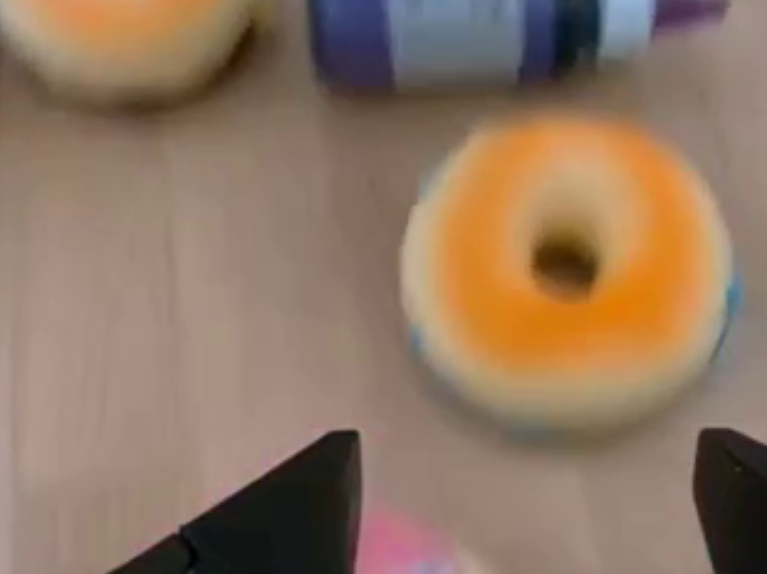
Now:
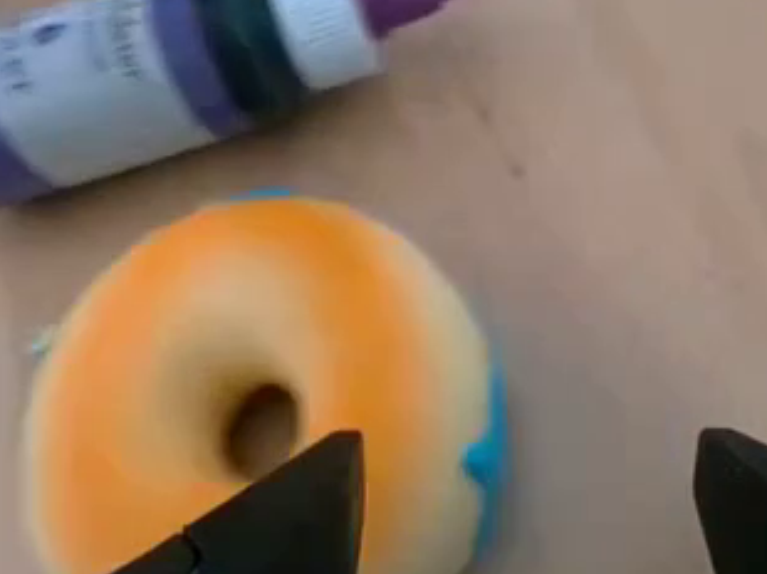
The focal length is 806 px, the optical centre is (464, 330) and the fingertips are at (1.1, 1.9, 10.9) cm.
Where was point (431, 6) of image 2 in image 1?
[693, 24]
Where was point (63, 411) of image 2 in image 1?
[452, 228]
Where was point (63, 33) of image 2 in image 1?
out of view
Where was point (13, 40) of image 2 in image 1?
out of view
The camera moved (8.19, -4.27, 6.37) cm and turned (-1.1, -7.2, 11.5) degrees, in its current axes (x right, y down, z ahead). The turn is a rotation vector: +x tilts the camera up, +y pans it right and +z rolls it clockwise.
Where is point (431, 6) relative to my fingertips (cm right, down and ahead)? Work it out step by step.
In image 1: (693, 24)
Lens distortion: small
Without the rotation = (693, 24) rotated by (1.1, 7.2, -11.5) degrees = (737, -59)
Shift in x = 737 - 431 = 306 px
Pixels from centre = 737 - 464 = 273 px
Depth = (focal length * move right - pixels from centre * move ahead) / shift = (806 * 8.19 - 273 * 6.37) / 306 = (6601.14 - 1739.01) / 306 = 4862.13 / 306 = 15.9 cm
Right of the camera = (x - centre x) * depth / focal length = (431 - 464) * 15.9 / 806 = -0.7 cm
Down from the camera = (y - centre y) * depth / focal length = (6 - 330) * 15.9 / 806 = -6.4 cm
From the fingertips = (right, down, depth) - fingertips = (-0.7, -6.4, 15.9) - (1.1, 1.9, 10.9) = (-1.8, -8.3, 5.0) cm
Would the fingertips close on that exact spot? no
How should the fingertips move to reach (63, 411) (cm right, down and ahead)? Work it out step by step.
In image 1: (452, 228)
Lens distortion: small
Without the rotation = (452, 228) rotated by (1.1, 7.2, -11.5) degrees = (531, 206)
Shift in x = 531 - 63 = 468 px
Pixels from centre = 531 - 464 = 67 px
Depth = (focal length * move right - pixels from centre * move ahead) / shift = (806 * 8.19 - 67 * 6.37) / 468 = (6601.14 - 426.79) / 468 = 6174.35 / 468 = 13.2 cm
Right of the camera = (x - centre x) * depth / focal length = (63 - 464) * 13.2 / 806 = -6.6 cm
Down from the camera = (y - centre y) * depth / focal length = (411 - 330) * 13.2 / 806 = 1.3 cm
From the fingertips = (right, down, depth) - fingertips = (-6.6, 1.3, 13.2) - (1.1, 1.9, 10.9) = (-7.7, -0.6, 2.3) cm
Would the fingertips close on that exact spot? no
